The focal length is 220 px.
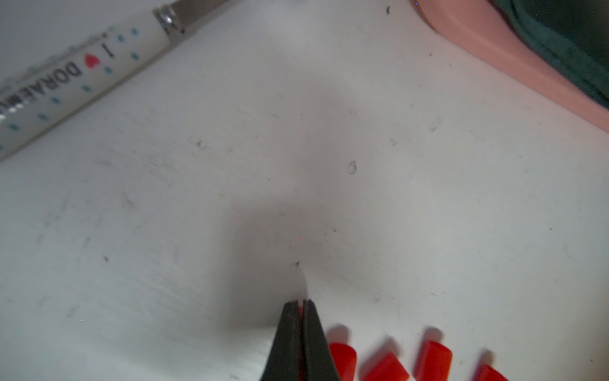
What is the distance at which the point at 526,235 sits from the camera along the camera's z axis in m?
0.119

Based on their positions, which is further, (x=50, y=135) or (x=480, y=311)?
(x=480, y=311)

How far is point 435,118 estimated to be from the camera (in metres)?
0.101

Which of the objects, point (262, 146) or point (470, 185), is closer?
point (262, 146)

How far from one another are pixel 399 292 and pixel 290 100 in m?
0.097

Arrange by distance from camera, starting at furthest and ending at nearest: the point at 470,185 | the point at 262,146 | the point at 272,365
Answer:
the point at 470,185
the point at 262,146
the point at 272,365

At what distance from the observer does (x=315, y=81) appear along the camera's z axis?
0.088 m

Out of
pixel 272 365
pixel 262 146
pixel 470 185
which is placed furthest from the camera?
pixel 470 185

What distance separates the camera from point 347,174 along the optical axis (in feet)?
0.311

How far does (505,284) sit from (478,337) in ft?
0.101

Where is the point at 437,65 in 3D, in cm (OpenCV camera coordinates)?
(6.0, -5.3, 9.9)

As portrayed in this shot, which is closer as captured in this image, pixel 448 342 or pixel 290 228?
pixel 290 228

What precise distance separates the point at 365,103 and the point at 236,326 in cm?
10.4

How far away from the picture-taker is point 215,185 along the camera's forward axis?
8.4 cm

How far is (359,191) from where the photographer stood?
0.317 feet

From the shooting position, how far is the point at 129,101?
0.075 m

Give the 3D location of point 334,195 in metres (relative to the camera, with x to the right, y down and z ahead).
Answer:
(0.013, 0.002, 0.094)

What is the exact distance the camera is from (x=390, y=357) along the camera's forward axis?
0.104m

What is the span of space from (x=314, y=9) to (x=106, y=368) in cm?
15.2

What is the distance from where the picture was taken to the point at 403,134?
0.323 ft

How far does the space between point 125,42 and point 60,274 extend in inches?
3.06

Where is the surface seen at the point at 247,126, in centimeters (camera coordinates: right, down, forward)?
(-2.3, -2.4, 8.4)

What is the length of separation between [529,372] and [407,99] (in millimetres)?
164
